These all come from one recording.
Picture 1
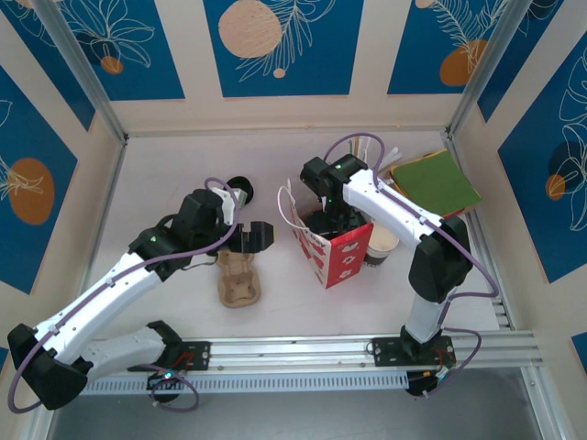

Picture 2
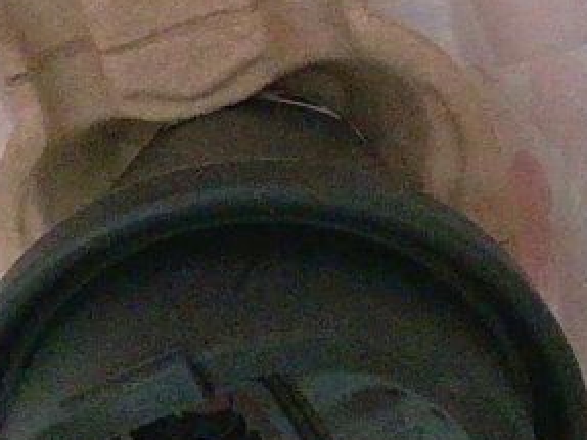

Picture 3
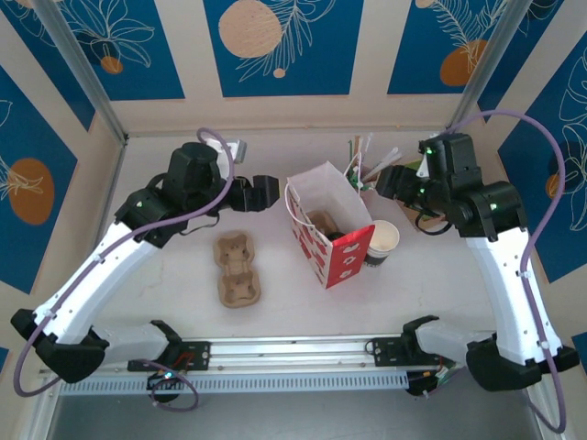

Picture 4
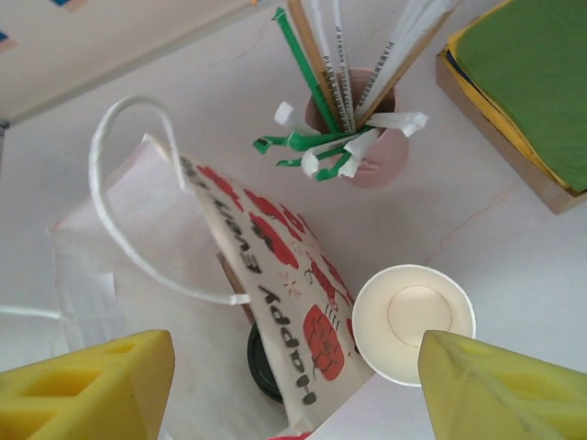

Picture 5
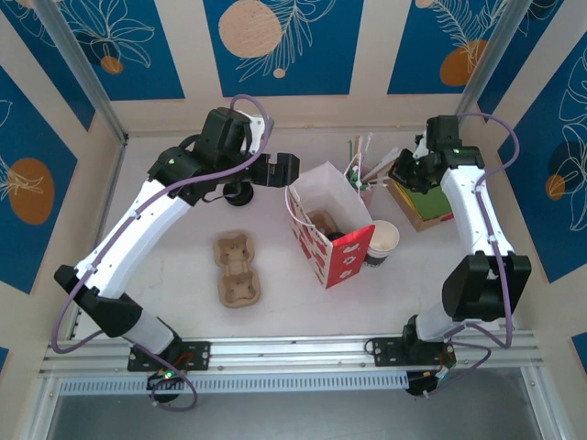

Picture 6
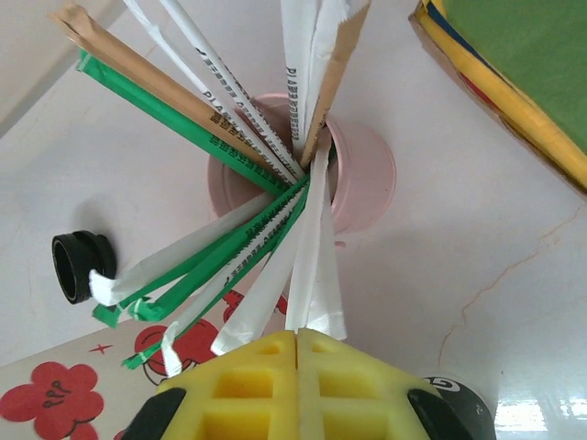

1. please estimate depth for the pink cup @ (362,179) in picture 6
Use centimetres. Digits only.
21.6
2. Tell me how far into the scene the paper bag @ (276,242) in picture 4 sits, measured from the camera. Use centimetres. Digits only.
27.8
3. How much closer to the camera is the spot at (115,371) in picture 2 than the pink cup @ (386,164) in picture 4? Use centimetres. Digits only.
30.1
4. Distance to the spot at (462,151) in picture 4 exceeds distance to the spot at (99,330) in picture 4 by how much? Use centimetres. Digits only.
15.6
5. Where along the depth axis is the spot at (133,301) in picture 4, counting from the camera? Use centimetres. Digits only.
30.0
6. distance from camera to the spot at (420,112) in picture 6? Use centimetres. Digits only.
27.1
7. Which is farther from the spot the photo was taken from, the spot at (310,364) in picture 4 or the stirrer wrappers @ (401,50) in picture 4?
stirrer wrappers @ (401,50) in picture 4
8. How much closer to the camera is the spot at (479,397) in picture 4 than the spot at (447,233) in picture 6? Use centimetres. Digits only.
20.3
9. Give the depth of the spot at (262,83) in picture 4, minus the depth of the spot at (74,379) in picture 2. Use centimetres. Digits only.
45.7
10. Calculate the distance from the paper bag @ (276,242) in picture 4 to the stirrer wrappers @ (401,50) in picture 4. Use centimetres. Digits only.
19.3
